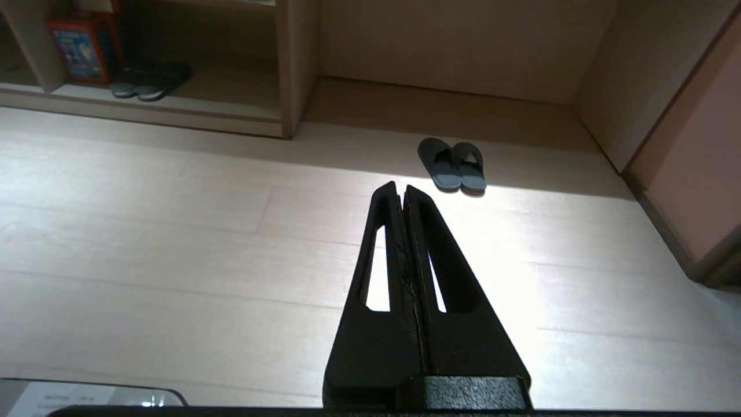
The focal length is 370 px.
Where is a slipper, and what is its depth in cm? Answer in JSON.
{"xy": [436, 151], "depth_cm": 123.3}
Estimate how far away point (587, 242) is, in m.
1.060
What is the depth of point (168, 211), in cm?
99.9
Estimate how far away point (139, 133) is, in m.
1.239
